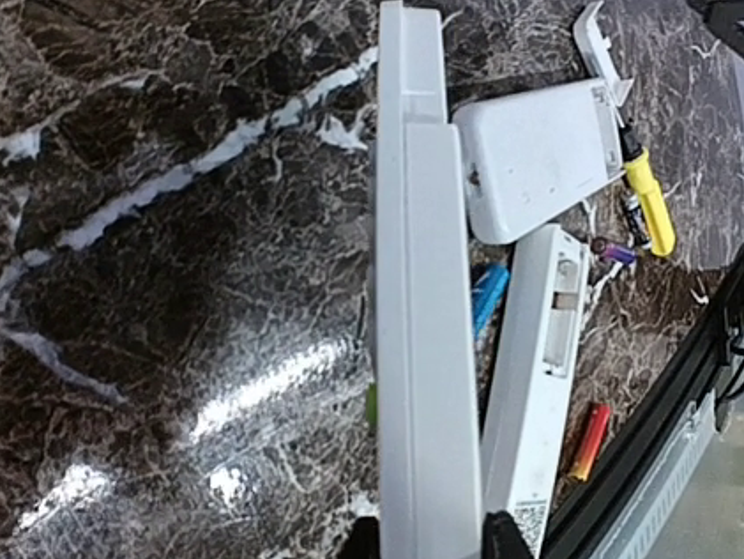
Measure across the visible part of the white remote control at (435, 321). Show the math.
Physical size ≈ 1.5 cm
Endpoints: (375, 323), (470, 320)
Size in the image = √((470 − 375)² + (323 − 320)²) = 95 px
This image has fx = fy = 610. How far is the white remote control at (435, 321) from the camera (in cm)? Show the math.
Distance from the camera = focal length × physical size / size in the image = 610 × 1.5 / 95 = 9.6 cm
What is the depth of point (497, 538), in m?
0.081
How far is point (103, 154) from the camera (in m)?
0.129
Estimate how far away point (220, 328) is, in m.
0.152
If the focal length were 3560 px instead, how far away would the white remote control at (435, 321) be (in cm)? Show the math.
Distance from the camera = focal length × physical size / size in the image = 3560 × 1.5 / 95 = 56.2 cm
